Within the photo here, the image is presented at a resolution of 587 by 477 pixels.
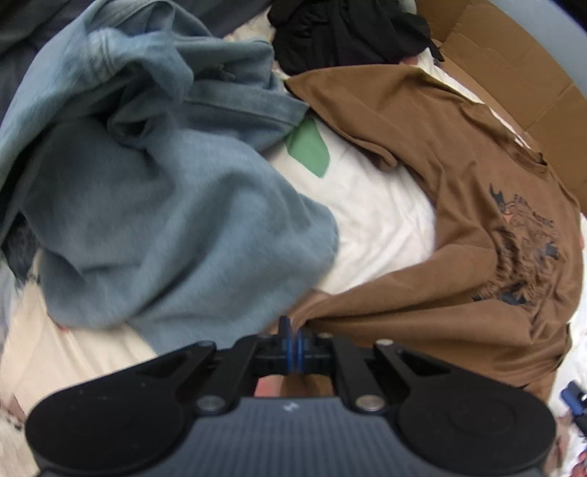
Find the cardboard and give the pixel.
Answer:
(514, 66)

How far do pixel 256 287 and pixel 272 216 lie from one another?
5.8cm

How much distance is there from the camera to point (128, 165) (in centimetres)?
17.3

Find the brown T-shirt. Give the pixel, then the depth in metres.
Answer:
(477, 228), 0.270 metres

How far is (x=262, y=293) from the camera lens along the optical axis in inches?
8.35

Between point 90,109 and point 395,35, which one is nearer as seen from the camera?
point 90,109

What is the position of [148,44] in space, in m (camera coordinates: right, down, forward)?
(-0.083, -0.120, 0.101)

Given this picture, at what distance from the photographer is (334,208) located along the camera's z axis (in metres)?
0.278

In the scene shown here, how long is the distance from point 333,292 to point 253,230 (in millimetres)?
116

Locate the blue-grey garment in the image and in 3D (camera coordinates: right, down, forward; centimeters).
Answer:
(154,206), at (-11.1, -3.9, 19.2)

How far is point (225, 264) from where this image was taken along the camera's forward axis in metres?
0.183

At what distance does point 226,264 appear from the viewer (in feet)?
0.602

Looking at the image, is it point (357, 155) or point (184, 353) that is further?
point (357, 155)

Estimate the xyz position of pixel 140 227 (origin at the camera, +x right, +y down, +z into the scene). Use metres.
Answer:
(-0.124, -0.021, 0.191)

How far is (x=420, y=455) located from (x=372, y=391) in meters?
0.024

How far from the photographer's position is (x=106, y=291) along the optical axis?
0.623 feet

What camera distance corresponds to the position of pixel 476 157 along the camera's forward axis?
340 millimetres

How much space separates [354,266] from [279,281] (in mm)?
91

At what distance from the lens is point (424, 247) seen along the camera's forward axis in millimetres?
284

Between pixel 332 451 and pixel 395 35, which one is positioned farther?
pixel 395 35
